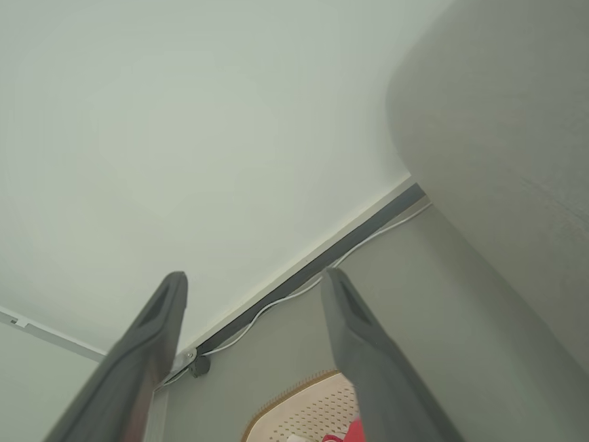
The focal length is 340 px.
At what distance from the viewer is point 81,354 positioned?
0.865m

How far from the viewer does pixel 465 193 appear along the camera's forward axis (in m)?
0.346

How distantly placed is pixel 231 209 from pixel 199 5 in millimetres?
380

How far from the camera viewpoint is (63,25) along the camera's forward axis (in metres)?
0.505

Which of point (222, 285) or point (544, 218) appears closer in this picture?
point (544, 218)

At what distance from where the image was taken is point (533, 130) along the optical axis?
0.888ft

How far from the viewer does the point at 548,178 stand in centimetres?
24.8

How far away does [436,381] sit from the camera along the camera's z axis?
0.543 m

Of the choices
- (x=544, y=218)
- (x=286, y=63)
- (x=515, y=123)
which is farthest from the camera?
(x=286, y=63)

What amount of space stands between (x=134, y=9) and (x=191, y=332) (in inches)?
31.57

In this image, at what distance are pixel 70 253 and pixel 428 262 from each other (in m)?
0.798

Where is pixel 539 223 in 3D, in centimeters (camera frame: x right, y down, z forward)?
(16.9, 0.2, 25.4)

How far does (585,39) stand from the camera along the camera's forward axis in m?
0.267

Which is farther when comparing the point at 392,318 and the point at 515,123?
the point at 392,318

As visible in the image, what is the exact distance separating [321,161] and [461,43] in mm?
366

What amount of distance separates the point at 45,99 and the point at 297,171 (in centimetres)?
49.3

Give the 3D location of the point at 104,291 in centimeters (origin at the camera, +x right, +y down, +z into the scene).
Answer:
(-50.2, 18.3, 81.1)

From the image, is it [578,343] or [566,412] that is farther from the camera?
[566,412]

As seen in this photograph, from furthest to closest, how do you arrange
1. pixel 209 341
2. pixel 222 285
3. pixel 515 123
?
pixel 209 341, pixel 222 285, pixel 515 123

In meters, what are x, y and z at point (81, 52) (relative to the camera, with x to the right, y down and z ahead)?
(-0.356, -0.282, 0.530)

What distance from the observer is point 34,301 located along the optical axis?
0.782 meters

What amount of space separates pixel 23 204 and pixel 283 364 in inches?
26.86

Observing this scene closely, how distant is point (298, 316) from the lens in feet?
2.762
